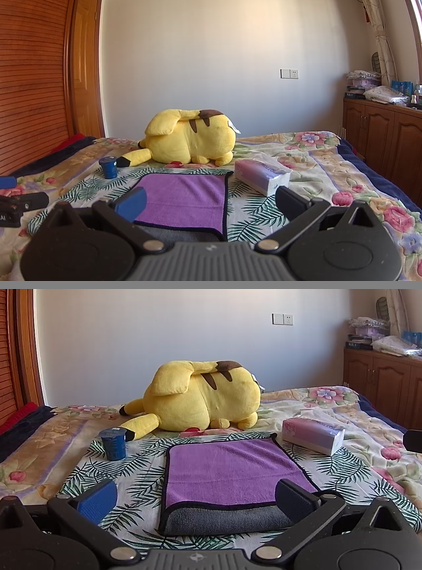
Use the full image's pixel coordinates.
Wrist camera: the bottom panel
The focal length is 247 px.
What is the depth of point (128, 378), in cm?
169.3
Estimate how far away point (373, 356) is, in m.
1.328
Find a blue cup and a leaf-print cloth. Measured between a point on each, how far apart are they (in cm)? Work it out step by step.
Blue cup: pixel (113, 442), depth ≈ 52.7 cm
Leaf-print cloth: pixel (142, 480), depth ≈ 46.8 cm
Offset in the image plane ≈ 10.5 cm
Depth offset = 52.7 - 46.8 = 5.9 cm
Total distance = √(offset in the image plane² + depth offset²) = √(10.5² + 5.9²) = 12.0 cm
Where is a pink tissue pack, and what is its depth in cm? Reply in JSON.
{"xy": [314, 434], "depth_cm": 53.9}
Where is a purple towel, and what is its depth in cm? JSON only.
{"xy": [228, 470], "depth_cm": 48.5}
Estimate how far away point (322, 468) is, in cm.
46.8
